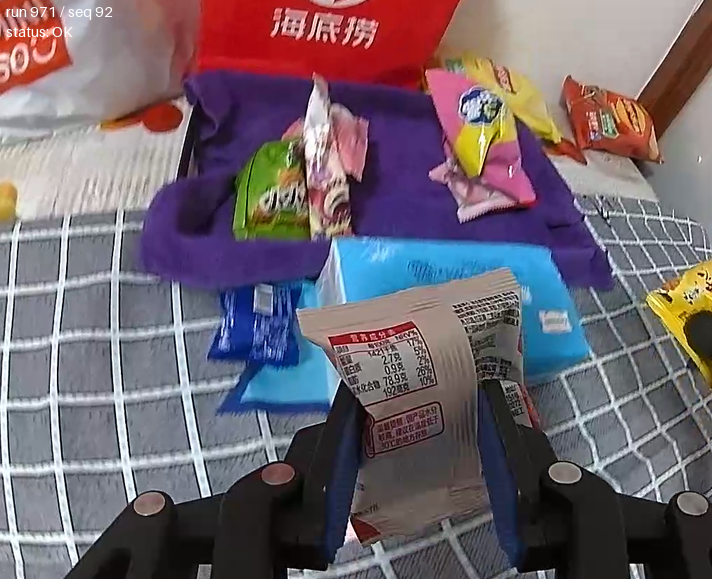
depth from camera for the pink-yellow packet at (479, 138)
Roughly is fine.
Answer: 31 cm
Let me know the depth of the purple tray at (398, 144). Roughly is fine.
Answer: 39 cm
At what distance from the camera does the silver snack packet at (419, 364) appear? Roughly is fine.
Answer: 11 cm
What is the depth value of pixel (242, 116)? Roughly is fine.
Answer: 37 cm
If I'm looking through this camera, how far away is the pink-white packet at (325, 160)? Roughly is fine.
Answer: 28 cm
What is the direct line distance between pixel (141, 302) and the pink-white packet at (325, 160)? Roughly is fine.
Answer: 15 cm
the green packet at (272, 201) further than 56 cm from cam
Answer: No
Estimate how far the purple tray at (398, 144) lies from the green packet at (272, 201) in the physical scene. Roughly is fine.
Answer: 18 cm
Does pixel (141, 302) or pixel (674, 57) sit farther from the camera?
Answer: Pixel (674, 57)
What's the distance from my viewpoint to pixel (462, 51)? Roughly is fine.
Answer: 46 cm
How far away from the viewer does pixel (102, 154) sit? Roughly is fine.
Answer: 31 cm
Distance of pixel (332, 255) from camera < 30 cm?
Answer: Yes
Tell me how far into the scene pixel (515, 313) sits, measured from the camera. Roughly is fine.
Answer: 12 cm
